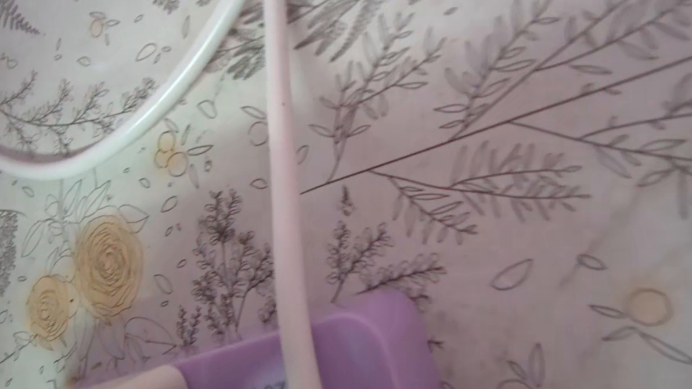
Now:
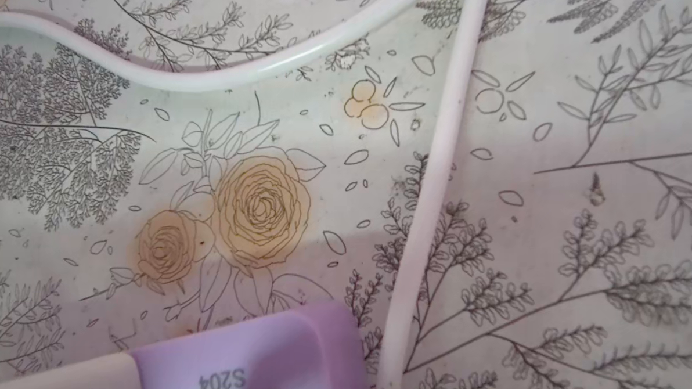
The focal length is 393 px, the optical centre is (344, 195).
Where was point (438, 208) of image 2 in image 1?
[233, 240]
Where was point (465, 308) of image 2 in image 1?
[263, 326]
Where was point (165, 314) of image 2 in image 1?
[55, 367]
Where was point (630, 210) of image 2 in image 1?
[374, 215]
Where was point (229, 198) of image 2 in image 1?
[84, 258]
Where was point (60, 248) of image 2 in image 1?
out of view
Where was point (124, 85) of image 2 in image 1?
out of view
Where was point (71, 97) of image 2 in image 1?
out of view
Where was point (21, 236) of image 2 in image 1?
out of view
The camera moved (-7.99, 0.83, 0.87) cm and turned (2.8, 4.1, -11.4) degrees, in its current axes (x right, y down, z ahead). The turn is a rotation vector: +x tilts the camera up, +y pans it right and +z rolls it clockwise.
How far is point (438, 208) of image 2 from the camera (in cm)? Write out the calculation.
In image 1: (233, 240)
Lens distortion: small
Without the rotation = (233, 240) rotated by (-2.8, -4.1, 11.4) degrees = (192, 234)
Shift in x = 192 - 438 = -246 px
Pixels from centre = 192 - 344 = -152 px
Depth = (focal length * move right - pixels from centre * move ahead) / shift = (393 * (-7.99) - (-152) * 0.87) / (-246) = (-3140.07 - (-132.24)) / (-246) = -3007.83 / (-246) = 12.2 cm
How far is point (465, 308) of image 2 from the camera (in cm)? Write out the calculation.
In image 1: (263, 326)
Lens distortion: small, but non-square pixels can throw off triangulation
Depth ~ 11.6 cm
